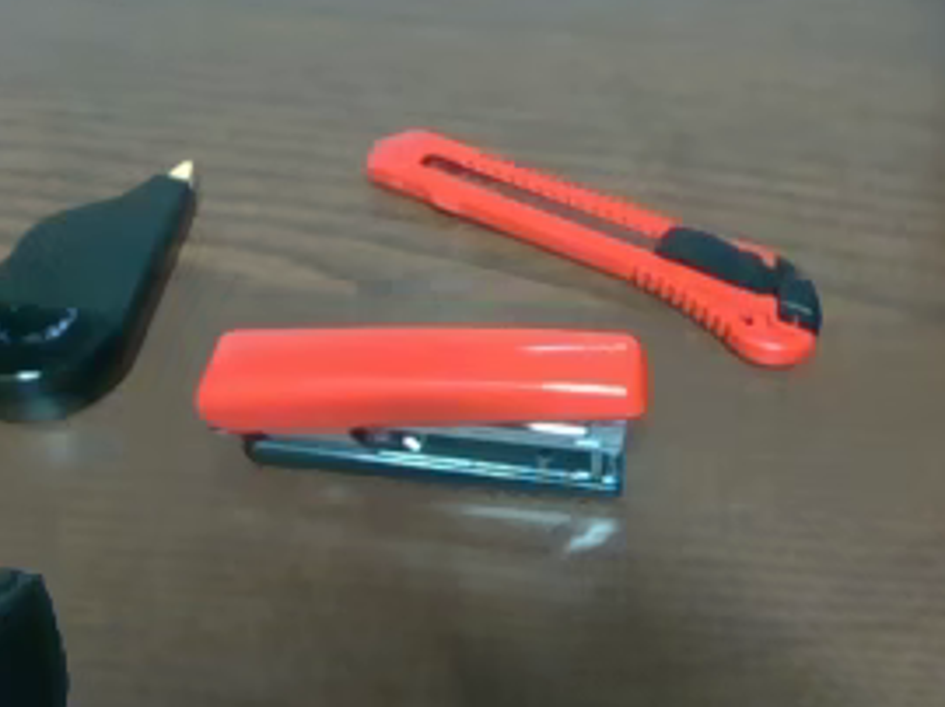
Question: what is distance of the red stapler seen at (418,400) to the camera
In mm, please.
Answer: around 256 mm

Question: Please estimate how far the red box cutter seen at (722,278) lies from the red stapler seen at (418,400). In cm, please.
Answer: around 10.3 cm

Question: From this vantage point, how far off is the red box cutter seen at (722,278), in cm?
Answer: around 32.0 cm

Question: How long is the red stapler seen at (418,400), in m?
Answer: around 0.100 m

